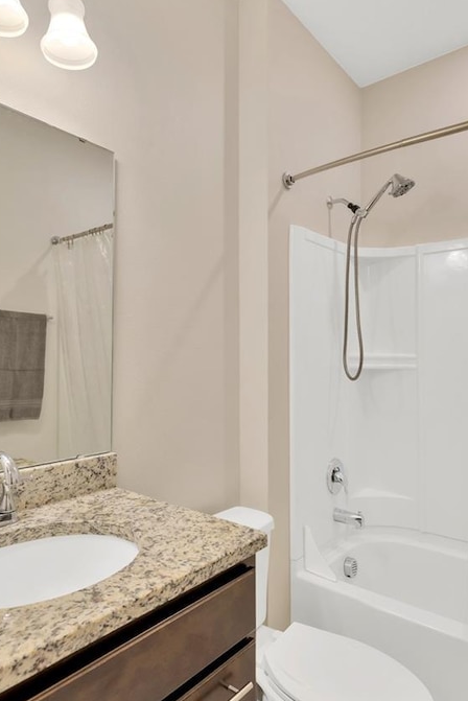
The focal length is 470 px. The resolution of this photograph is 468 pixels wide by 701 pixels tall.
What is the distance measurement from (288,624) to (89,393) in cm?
131

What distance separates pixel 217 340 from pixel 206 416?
291 mm

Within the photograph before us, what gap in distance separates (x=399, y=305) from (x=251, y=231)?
106 cm

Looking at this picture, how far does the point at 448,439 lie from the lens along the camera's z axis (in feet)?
7.74

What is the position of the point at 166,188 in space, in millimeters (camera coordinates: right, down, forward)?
(-229, -541, 1556)

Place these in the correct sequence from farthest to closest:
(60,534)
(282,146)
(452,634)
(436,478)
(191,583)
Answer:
(436,478), (282,146), (452,634), (60,534), (191,583)

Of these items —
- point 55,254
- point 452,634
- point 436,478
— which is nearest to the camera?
point 55,254

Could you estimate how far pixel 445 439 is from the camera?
237 centimetres

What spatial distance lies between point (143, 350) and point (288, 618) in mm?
1259

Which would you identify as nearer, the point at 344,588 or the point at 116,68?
the point at 116,68

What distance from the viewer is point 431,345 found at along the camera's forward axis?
2426 millimetres

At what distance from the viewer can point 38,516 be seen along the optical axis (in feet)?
3.36

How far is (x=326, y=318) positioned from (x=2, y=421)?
1520mm

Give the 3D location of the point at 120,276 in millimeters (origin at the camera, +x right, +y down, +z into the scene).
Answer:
(-342, -222, 1386)

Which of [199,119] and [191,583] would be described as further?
[199,119]

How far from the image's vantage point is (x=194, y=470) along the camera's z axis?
165 cm

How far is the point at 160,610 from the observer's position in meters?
0.76

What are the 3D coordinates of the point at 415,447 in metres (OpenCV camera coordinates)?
(0.91, 0.49, 2.45)

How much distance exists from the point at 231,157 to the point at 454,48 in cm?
137

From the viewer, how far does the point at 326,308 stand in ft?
7.25

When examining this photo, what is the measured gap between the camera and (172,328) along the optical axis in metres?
1.57

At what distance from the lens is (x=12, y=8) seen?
3.23 feet

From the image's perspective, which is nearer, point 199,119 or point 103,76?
point 103,76
